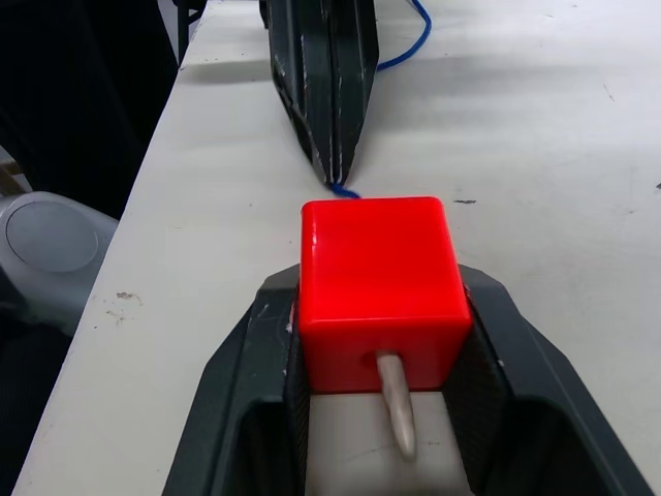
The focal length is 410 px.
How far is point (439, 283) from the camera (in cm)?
7.1
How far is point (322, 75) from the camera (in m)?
0.113
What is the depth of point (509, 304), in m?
0.071
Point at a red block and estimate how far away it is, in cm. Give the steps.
Pixel: (382, 288)
Edge pixels: (300, 297), (464, 292)
Size in the image = sqrt((464 - 300)^2 + (297 - 292)^2) = 164 px
Real size ≈ 2.9 cm
Depth = focal length * real size / size in the image = 410 * 2.9 / 164 = 7.2 cm
